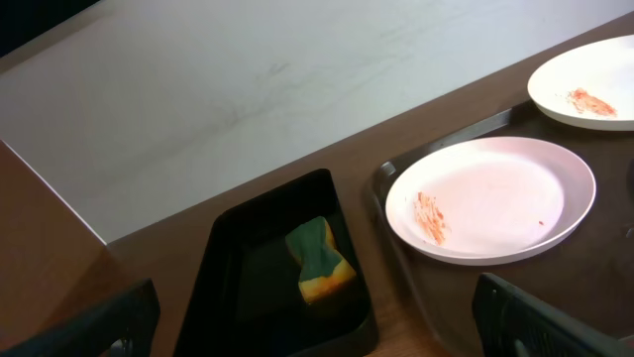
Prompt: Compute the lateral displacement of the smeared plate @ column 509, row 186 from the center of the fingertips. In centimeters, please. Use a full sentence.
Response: The side offset from the fingertips to the smeared plate @ column 509, row 186 works out to 20.1 cm to the right.

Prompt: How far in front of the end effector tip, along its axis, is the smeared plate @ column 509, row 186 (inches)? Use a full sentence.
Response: To be level with the smeared plate @ column 509, row 186, the gripper must still advance 9.0 in.

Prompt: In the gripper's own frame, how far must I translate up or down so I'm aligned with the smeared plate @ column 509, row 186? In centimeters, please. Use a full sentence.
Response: The up/down offset of the smeared plate @ column 509, row 186 from the tool axis, in the gripper's own frame, is 8.3 cm down.

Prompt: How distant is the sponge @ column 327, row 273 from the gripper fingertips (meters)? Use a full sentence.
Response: The distance from the fingertips to the sponge @ column 327, row 273 is 0.226 m.

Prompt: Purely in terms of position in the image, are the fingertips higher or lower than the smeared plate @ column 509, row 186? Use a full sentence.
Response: In the image, the fingertips appear lower than the smeared plate @ column 509, row 186.

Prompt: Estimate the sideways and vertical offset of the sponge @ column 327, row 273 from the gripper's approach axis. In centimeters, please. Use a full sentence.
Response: The in-plane displacement from the gripper axis to the sponge @ column 327, row 273 amounts to 0.9 cm to the right and 14.8 cm down.

